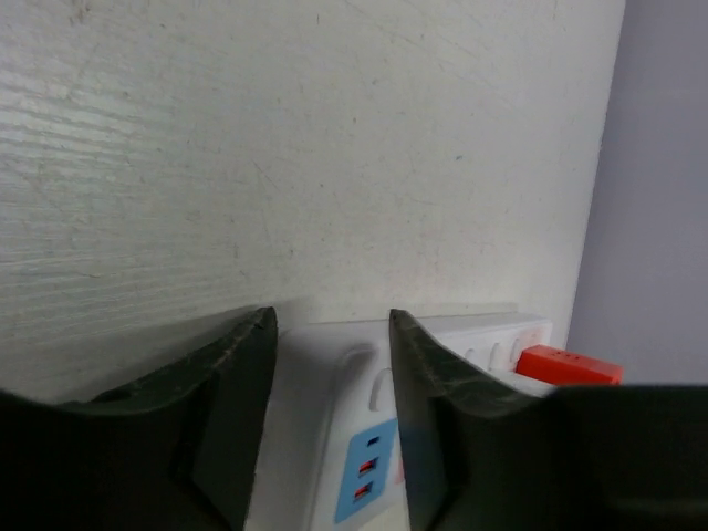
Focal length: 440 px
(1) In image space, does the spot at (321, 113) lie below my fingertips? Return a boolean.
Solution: False.
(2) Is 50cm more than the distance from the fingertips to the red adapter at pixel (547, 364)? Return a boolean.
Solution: True
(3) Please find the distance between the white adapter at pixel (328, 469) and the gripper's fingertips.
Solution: 2.0in.
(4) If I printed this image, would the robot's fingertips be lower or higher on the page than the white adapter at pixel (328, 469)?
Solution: Higher.
